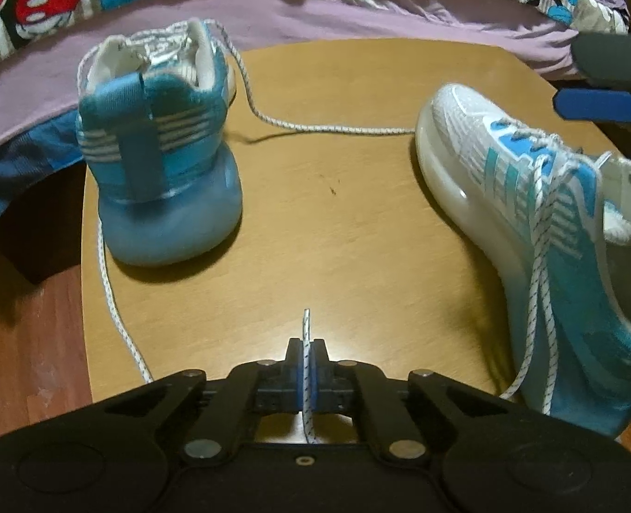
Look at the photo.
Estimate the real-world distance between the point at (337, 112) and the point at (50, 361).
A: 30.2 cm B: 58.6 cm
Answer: B
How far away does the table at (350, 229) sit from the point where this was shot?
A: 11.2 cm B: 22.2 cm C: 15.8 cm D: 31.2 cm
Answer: B
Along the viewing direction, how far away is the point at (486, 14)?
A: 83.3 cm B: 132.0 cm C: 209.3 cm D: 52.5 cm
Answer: D
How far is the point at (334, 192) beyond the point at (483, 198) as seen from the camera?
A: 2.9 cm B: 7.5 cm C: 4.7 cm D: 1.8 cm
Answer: C
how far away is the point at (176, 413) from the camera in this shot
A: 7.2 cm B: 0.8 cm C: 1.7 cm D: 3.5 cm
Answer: A
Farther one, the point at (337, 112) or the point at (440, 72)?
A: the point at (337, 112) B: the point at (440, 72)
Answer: B
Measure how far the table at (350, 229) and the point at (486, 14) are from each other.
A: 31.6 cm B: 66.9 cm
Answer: B
